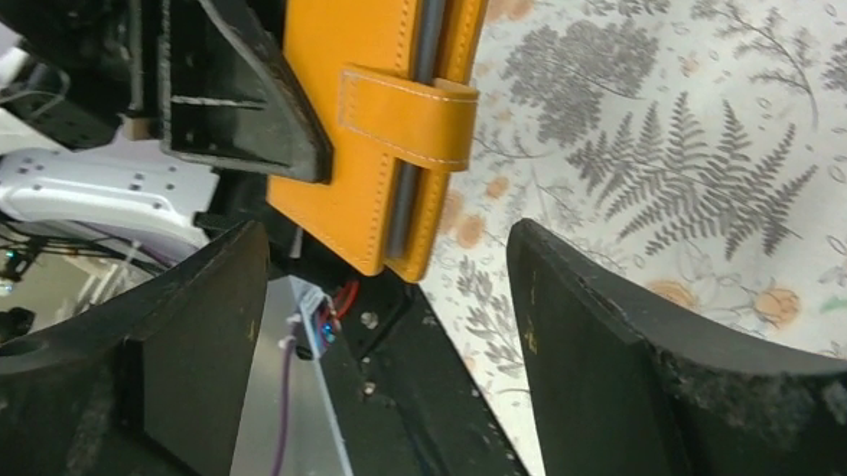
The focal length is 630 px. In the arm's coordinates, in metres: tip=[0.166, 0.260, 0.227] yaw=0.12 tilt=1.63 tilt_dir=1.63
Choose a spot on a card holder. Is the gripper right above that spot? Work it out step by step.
Card holder: pixel (394, 120)
Going straight down, the gripper lands at: (804, 451)
Gap right in the picture ≈ 0.004 m
Gap up in the picture ≈ 0.036 m
Picture right, in the arm's axes = (cos(yaw), sin(yaw)) = (cos(0.12), sin(0.12)) = (0.993, 0.120)
Picture up, in the arm's axes = (-sin(yaw), cos(yaw)) = (-0.120, 0.993)
Move = gap right × picture right + gap up × picture up = 0.004 × (0.993, 0.120) + 0.036 × (-0.120, 0.993) = (0.000, 0.036) m
Goal = tip + move = (0.166, 0.260) + (0.000, 0.036) = (0.166, 0.296) m
Length of the move = √(0.000² + 0.036²) = 0.036 m
Lined up (within 0.02 m)? 0.036 ≥ 0.02, so no
